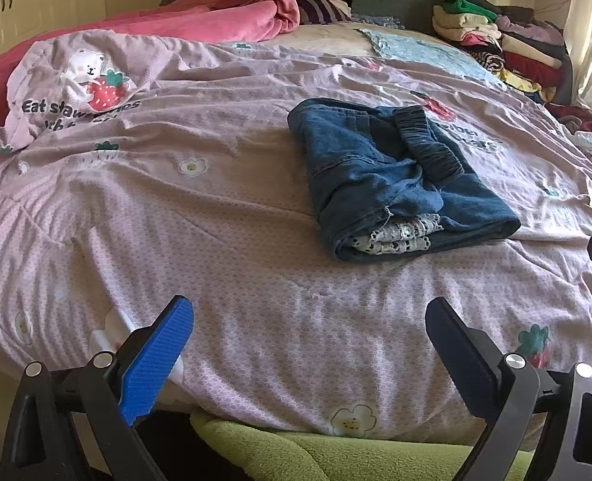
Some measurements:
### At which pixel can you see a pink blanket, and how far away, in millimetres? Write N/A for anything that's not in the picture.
(200, 20), 582 millimetres

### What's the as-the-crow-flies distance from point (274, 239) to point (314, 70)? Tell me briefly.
distance from point (274, 239) to point (314, 70) is roughly 363 millimetres

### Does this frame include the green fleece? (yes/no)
yes

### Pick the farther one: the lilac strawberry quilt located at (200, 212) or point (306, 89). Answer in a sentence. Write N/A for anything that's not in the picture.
Of the pair the lilac strawberry quilt located at (200, 212) and point (306, 89), the one farther out is point (306, 89).

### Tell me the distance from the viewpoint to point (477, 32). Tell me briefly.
The camera depth at point (477, 32) is 1106 millimetres.

